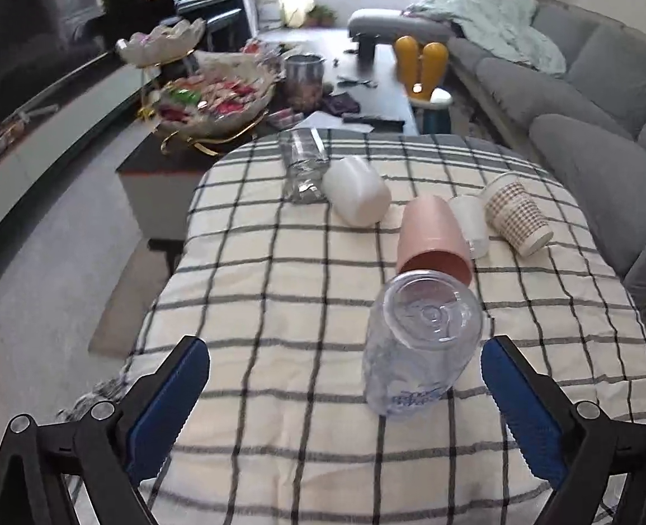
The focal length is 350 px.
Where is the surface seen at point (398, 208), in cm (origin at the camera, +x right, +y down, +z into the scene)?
(9.7, -7.0, 43.2)

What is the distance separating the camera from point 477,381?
0.273 metres

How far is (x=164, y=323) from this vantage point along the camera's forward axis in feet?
1.034

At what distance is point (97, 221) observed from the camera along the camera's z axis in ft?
3.843

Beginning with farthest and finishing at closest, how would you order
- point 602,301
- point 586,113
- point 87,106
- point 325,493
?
point 87,106, point 586,113, point 602,301, point 325,493

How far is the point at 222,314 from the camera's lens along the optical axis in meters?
0.324

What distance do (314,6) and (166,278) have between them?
4.286 m

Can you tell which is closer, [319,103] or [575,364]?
[575,364]

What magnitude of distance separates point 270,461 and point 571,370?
11.59 inches

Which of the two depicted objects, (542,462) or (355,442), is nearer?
(542,462)

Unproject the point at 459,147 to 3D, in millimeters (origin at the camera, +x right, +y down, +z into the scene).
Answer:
(235, -197, 538)

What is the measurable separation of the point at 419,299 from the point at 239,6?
3404mm

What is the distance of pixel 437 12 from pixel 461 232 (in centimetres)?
253.0

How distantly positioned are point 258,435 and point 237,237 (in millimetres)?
227

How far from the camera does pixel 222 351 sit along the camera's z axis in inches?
11.70

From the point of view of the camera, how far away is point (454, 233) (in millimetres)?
313

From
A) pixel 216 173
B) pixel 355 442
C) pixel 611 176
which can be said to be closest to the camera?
pixel 355 442

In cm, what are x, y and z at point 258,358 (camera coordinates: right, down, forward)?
(-5.8, 8.6, 29.4)

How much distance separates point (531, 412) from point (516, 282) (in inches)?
12.79

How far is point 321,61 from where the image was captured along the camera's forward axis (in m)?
0.752

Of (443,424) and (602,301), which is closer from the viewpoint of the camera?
(443,424)

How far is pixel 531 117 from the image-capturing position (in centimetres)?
102.5

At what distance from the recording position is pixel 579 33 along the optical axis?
1.272 metres
